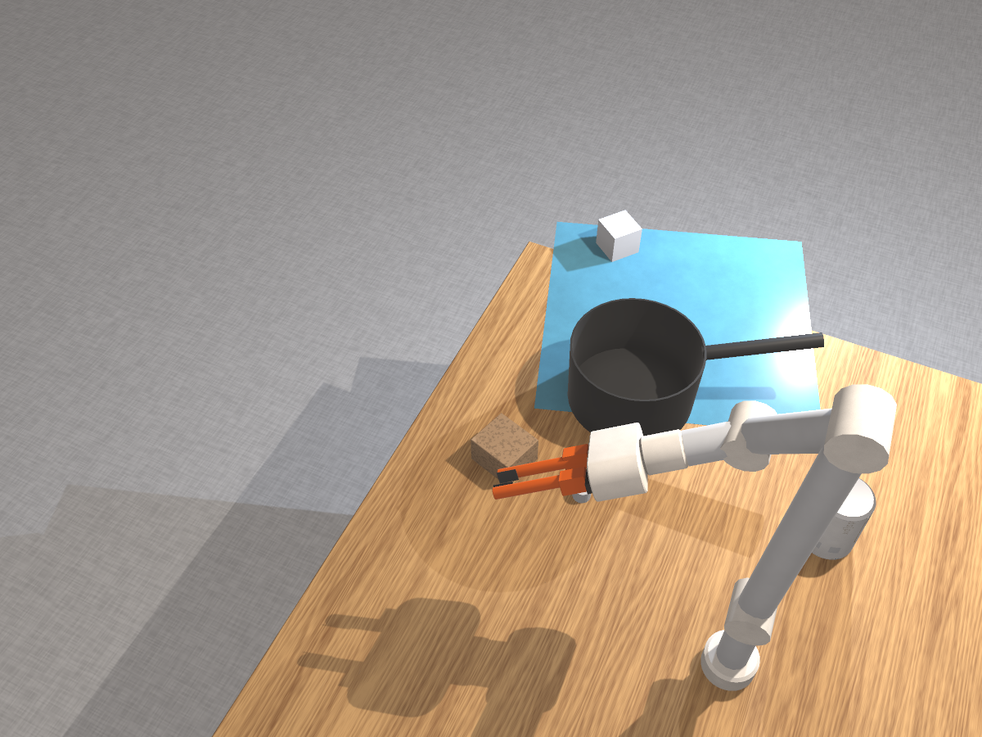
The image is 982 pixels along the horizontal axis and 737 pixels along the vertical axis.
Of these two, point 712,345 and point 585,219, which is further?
point 585,219

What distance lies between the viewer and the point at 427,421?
4.893 feet

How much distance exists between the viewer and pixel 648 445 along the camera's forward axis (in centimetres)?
106.6

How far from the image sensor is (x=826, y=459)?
86.3cm

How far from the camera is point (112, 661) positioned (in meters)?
2.047

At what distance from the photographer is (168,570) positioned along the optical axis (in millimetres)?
2181

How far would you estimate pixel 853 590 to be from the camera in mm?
1309

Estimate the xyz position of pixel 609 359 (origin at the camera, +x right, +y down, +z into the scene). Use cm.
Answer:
(18.9, -1.4, 156.3)

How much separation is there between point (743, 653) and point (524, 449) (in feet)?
1.343

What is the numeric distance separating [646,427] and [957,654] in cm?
49.6

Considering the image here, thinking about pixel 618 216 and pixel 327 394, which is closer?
pixel 618 216

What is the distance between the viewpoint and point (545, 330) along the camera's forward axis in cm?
160.9

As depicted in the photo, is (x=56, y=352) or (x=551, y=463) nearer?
(x=551, y=463)

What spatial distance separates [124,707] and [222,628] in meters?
0.239

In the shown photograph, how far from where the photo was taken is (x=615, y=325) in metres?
1.534

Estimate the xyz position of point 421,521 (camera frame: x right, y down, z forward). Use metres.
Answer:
(-0.098, 0.216, 1.380)

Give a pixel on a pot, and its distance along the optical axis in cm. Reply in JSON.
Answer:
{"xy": [647, 364], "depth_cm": 155.6}

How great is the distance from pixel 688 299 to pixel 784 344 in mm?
270
